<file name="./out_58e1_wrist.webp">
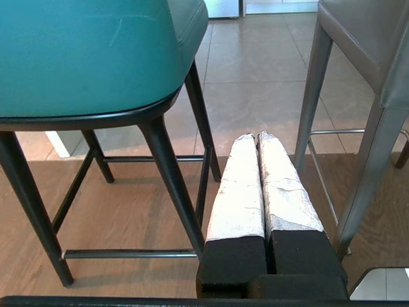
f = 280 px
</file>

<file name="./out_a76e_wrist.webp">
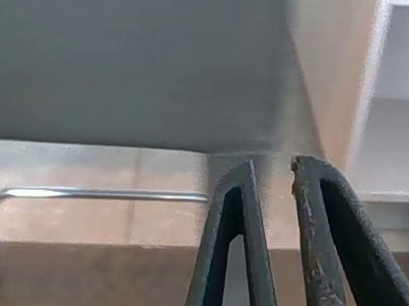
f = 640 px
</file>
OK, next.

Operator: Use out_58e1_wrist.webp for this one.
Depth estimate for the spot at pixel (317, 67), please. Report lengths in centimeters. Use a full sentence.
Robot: The image puts the spot at pixel (317, 67) at a depth of 73.6cm.
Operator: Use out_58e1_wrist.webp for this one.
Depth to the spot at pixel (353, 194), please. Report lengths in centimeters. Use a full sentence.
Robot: The estimated depth of the spot at pixel (353, 194) from the camera is 49.9cm.
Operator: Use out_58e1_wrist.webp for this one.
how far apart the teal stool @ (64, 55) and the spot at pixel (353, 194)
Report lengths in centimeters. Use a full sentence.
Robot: Measured in 3D, the distance from the teal stool @ (64, 55) to the spot at pixel (353, 194) is 50.7cm.
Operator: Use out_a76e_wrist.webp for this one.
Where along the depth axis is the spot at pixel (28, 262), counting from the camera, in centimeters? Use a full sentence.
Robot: The spot at pixel (28, 262) appears at a camera distance of 106.0cm.
